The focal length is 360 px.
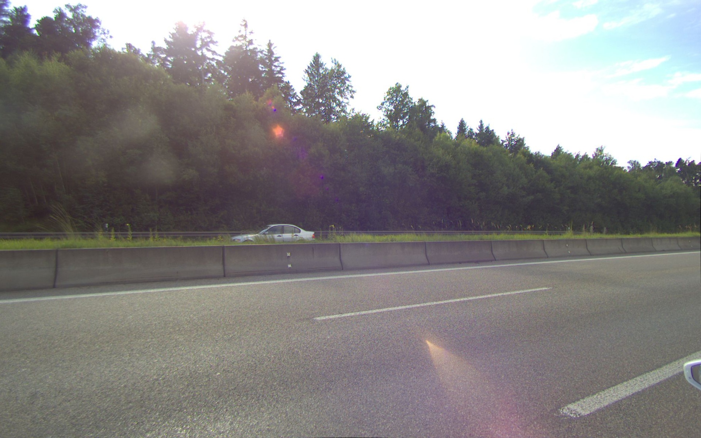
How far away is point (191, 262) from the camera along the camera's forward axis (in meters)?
9.25

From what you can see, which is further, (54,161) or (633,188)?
(633,188)

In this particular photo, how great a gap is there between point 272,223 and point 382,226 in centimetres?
1237

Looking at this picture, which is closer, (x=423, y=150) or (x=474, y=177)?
(x=423, y=150)

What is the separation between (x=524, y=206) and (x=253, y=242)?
52.2 metres

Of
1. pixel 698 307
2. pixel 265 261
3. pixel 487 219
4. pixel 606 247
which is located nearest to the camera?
pixel 698 307

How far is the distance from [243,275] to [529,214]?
50.0m

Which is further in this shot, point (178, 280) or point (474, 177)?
point (474, 177)

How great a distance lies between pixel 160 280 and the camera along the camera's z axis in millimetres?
8502

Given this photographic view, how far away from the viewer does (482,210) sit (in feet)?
152

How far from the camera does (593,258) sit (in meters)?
14.8

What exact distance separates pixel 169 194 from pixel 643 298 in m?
28.9

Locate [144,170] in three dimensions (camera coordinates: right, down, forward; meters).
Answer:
(-16.05, -3.80, 27.60)

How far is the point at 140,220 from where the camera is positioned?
2667 centimetres

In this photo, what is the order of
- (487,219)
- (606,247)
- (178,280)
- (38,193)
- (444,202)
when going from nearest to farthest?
(178,280) < (606,247) < (38,193) < (444,202) < (487,219)

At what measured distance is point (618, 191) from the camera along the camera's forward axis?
60.7m

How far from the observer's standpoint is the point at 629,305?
6.58 metres

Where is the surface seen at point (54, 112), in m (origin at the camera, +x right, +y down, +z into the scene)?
(-19.56, -6.90, 23.58)

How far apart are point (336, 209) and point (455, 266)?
78.6 feet

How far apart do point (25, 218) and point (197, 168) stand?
38.1ft

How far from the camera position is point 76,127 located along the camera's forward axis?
2488 cm

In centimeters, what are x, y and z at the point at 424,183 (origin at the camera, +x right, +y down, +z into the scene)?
(839, -426, 4212)

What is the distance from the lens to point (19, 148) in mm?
23599
